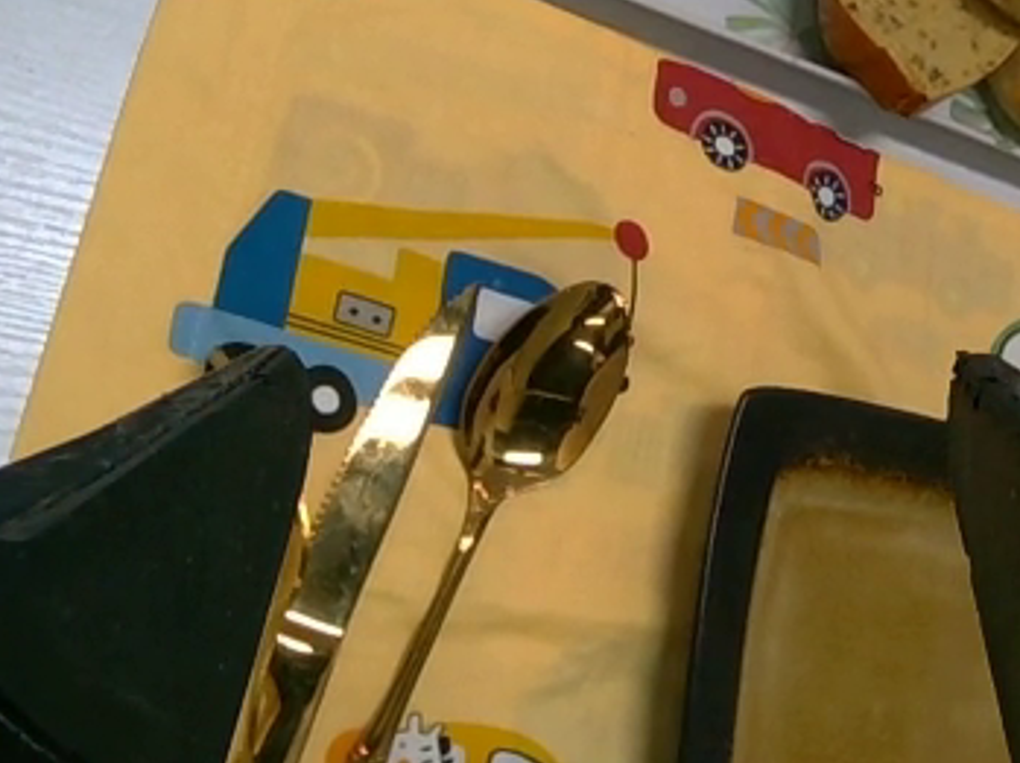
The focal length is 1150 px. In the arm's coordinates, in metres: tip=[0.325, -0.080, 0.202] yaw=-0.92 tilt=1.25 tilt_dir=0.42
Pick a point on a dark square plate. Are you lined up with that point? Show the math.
Dark square plate: pixel (846, 703)
Spot straight below the gripper: (244, 481)
Offset right in the picture ≈ 0.197 m
Offset up in the picture ≈ -0.061 m
Picture right, in the arm's axes = (cos(yaw), sin(yaw)) = (cos(-0.92), sin(-0.92)) = (0.606, -0.796)
Picture up, in the arm's axes = (-sin(yaw), cos(yaw)) = (0.796, 0.606)
Move = offset right * picture right + offset up * picture up = 0.197 * (0.606, -0.796) + (-0.061) * (0.796, 0.606) = (0.071, -0.194) m
New position = tip + move = (0.325, -0.080) + (0.071, -0.194) = (0.396, -0.274) m
Distance to move = sqrt(0.071^2 + (-0.194)^2) = 0.207 m
Lined up (within 0.02 m)? 0.207 >= 0.02, so no
